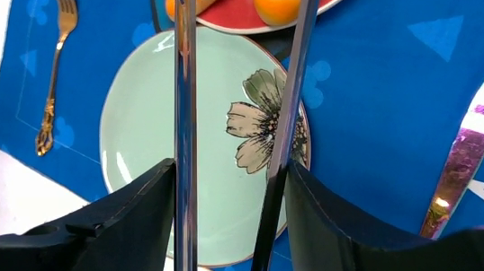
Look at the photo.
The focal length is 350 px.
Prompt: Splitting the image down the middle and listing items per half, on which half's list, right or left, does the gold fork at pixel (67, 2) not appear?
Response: right

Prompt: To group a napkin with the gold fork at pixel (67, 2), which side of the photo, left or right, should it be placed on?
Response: left

